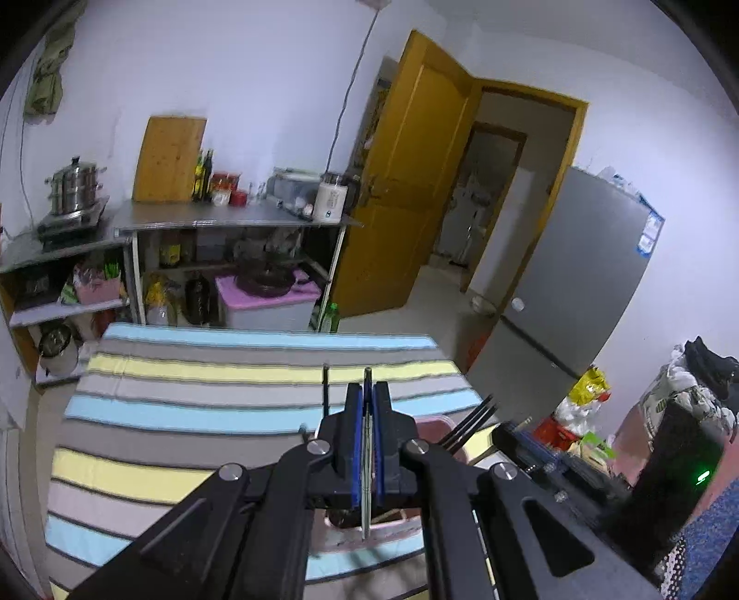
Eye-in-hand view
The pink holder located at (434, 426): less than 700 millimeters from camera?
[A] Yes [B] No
A
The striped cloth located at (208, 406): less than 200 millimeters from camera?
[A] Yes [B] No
B
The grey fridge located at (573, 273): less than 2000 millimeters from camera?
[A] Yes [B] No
A
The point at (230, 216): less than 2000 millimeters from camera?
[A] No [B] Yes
B
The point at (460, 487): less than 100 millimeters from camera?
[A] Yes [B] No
A
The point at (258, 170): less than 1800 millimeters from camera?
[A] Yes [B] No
A
